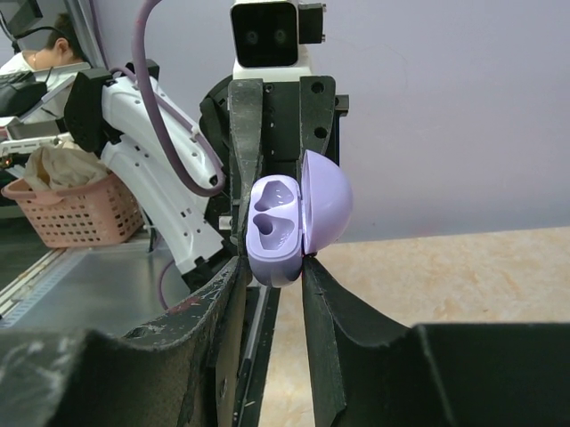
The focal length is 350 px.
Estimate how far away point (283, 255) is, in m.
0.124
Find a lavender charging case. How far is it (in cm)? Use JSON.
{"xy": [294, 221], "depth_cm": 13.3}
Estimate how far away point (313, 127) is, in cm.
19.7
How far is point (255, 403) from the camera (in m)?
0.442
